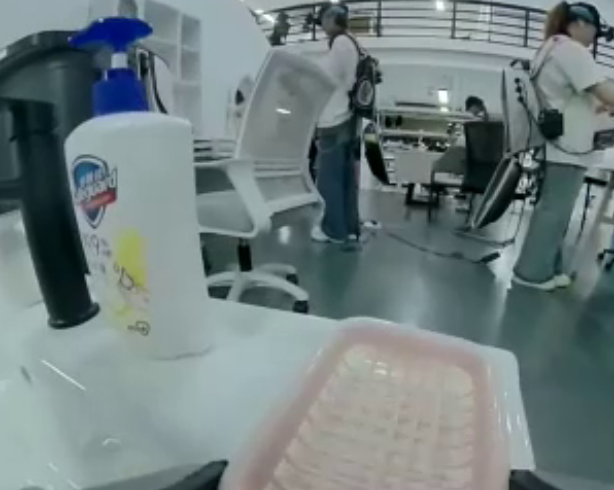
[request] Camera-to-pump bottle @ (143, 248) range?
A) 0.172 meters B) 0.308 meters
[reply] A) 0.172 meters
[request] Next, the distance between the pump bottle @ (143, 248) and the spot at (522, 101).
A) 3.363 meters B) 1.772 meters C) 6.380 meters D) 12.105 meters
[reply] B) 1.772 meters
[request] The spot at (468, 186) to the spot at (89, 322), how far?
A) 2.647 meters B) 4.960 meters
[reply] A) 2.647 meters
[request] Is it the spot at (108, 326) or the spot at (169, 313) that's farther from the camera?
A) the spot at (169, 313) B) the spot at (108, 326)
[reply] B) the spot at (108, 326)
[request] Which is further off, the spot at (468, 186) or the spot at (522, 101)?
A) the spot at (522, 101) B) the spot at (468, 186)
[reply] B) the spot at (468, 186)
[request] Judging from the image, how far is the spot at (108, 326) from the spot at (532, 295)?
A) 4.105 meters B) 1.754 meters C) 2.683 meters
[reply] B) 1.754 meters
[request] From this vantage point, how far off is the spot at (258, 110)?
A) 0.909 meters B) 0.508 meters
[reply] A) 0.909 meters
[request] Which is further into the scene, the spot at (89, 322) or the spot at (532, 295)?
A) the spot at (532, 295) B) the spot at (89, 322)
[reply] A) the spot at (532, 295)
